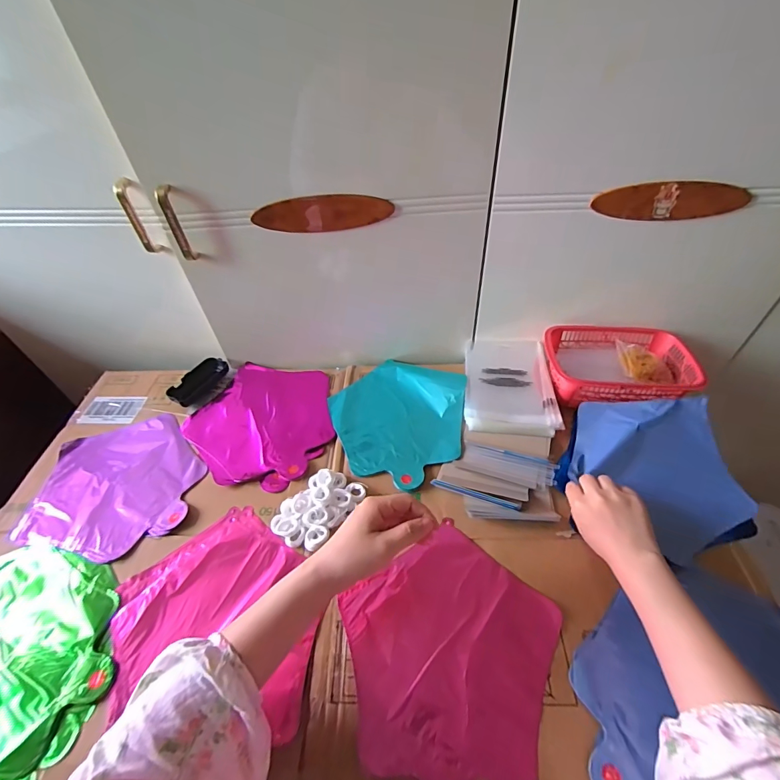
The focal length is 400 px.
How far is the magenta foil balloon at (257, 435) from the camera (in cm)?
65.8
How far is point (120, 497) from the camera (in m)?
0.583
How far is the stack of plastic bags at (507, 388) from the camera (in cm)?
65.9
